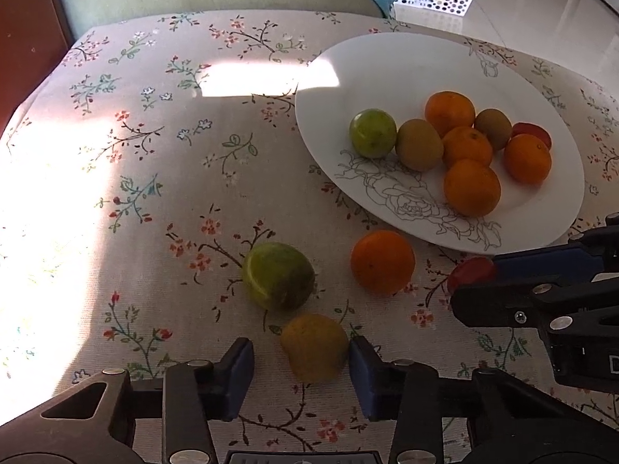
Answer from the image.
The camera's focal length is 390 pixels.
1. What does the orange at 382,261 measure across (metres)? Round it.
0.03 m.
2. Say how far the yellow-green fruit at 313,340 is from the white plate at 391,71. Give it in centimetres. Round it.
21 cm.
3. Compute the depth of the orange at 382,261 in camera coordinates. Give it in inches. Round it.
7 in.
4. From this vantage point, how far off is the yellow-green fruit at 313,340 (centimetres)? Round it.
15 cm.
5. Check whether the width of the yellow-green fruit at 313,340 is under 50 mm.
Yes.
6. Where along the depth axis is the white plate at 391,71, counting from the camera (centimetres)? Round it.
26 cm.
